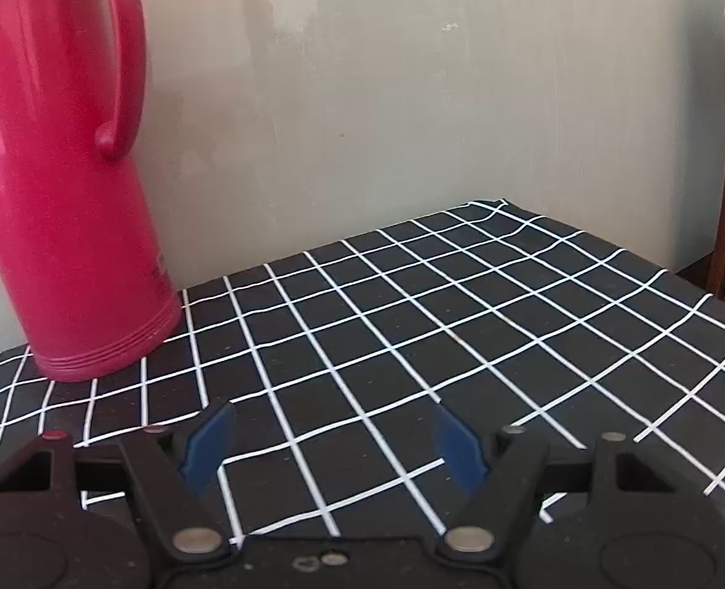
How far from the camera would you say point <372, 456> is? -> 20.4 cm
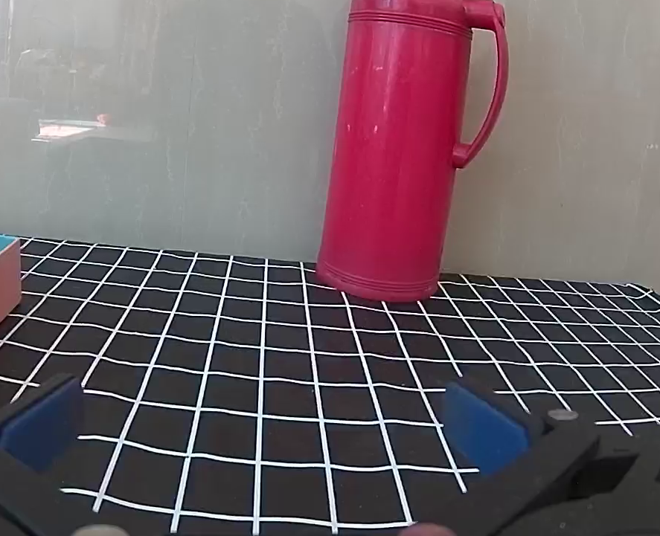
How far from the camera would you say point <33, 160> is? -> 58.4 cm
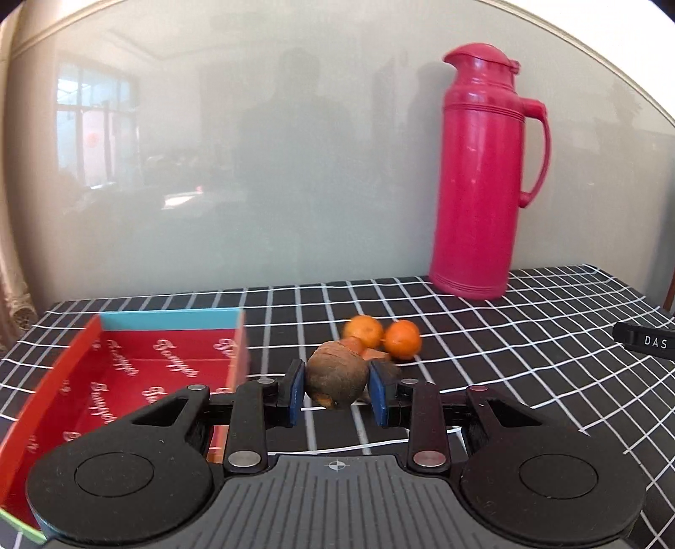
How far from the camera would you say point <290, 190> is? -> 45.1 cm
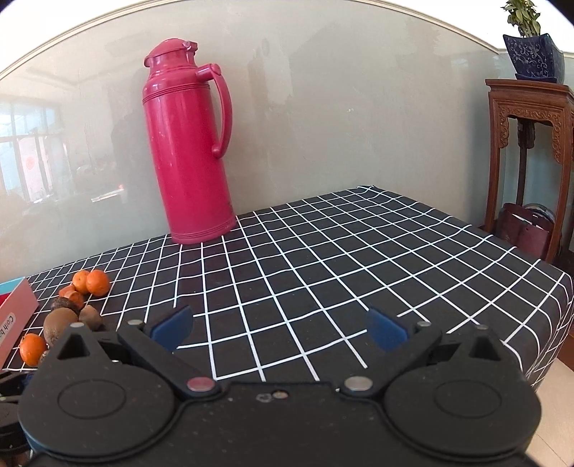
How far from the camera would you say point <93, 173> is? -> 45.9 cm
